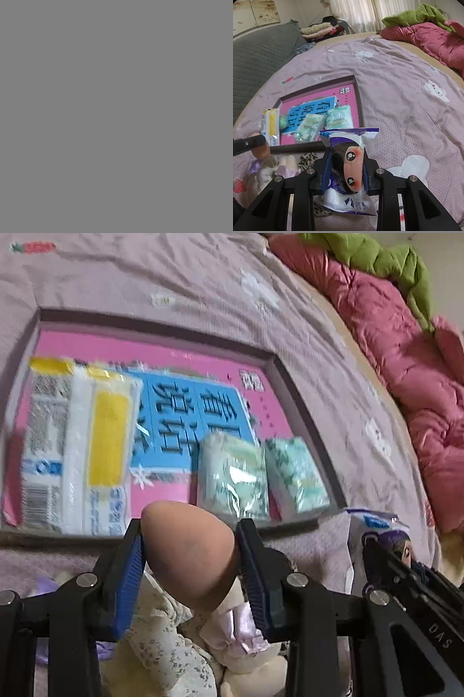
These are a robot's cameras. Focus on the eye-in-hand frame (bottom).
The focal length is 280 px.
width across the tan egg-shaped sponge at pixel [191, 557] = 42 mm
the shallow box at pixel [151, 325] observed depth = 283 mm
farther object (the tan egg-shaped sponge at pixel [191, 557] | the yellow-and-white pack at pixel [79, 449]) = the yellow-and-white pack
